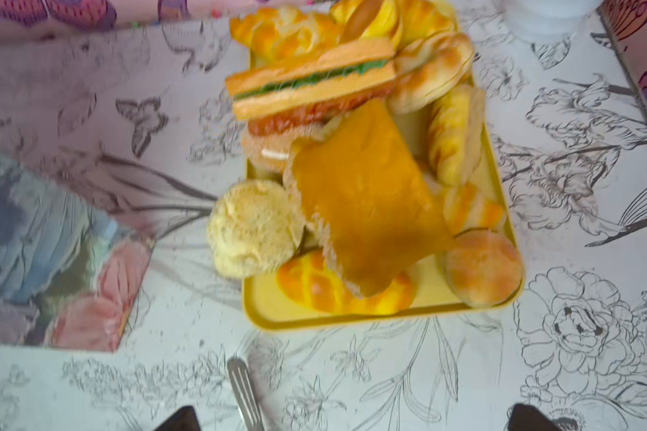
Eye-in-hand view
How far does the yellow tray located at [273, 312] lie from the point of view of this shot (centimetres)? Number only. 31.2
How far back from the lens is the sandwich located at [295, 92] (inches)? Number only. 8.8
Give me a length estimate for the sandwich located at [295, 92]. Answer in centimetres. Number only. 11.5
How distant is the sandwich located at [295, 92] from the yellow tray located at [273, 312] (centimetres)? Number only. 18.6
